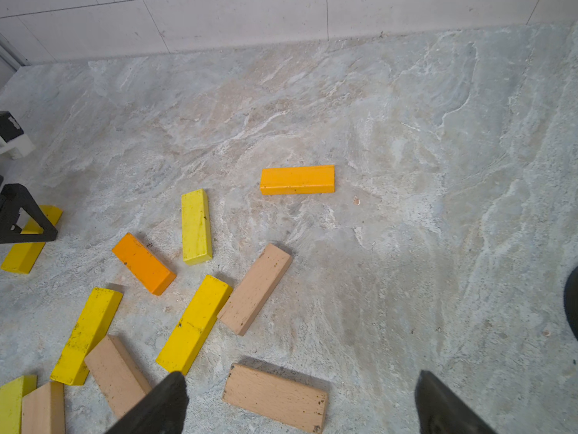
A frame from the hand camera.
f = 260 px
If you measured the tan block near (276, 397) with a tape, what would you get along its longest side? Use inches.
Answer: 3.5 in
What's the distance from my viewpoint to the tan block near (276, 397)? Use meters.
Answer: 0.221 m
